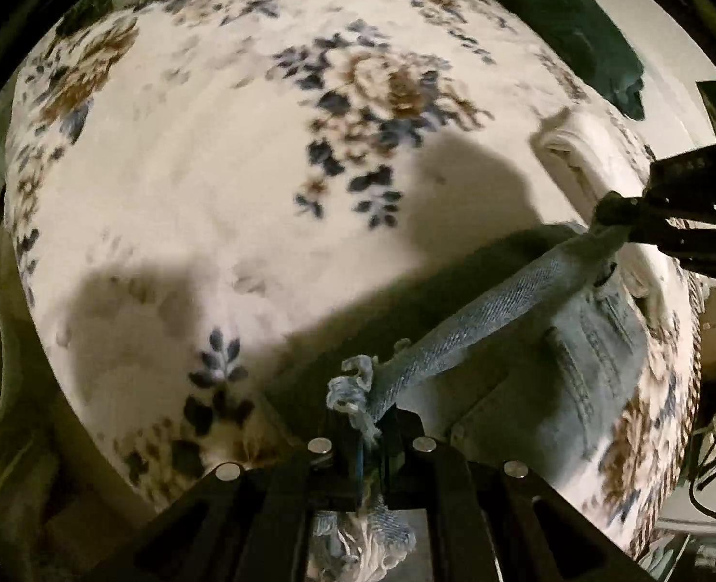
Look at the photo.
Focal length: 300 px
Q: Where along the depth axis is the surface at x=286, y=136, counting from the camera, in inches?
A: Approximately 9.8 in
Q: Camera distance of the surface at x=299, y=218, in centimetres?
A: Approximately 22.8 cm
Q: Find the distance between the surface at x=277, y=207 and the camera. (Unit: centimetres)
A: Approximately 22.7 cm
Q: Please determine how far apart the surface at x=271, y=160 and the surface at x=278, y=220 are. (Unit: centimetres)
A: Approximately 6.4 cm
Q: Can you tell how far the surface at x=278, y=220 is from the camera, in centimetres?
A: Approximately 22.5 cm
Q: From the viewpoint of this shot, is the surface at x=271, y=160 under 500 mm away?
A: Yes
